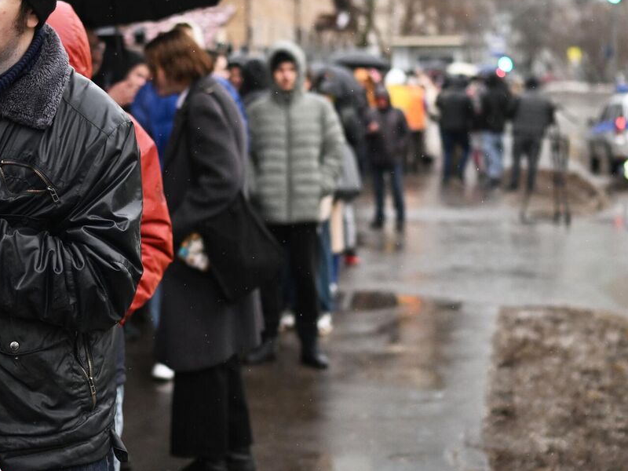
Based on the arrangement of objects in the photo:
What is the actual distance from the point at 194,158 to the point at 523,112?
55.9 feet

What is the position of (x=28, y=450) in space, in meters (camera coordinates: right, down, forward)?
(-0.59, 0.44, 2.82)

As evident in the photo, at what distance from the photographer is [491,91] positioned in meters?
23.7

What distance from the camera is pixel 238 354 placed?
6184mm

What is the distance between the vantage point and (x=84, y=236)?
2835mm

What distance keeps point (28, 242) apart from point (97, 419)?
445 mm

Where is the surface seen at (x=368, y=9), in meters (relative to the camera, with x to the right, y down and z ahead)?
(2.38, -9.87, 59.79)

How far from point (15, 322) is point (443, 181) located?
21854mm

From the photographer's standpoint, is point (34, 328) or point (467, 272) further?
point (467, 272)

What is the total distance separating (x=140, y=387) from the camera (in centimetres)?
818

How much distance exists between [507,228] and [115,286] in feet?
49.2

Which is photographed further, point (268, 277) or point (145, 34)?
point (145, 34)

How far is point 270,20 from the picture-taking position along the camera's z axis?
43.3 metres

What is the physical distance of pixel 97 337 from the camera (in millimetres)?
2983

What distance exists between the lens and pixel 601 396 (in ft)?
26.4

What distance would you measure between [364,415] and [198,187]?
2.09m

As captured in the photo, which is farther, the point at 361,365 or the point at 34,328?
the point at 361,365

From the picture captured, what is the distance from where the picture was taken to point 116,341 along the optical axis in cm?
371

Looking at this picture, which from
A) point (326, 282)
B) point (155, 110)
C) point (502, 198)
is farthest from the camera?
point (502, 198)

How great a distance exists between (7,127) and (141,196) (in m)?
0.35

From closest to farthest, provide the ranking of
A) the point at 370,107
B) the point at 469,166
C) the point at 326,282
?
the point at 326,282 < the point at 370,107 < the point at 469,166

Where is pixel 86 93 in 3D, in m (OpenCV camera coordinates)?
(-0.50, -0.31, 2.98)

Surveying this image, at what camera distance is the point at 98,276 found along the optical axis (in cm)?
284
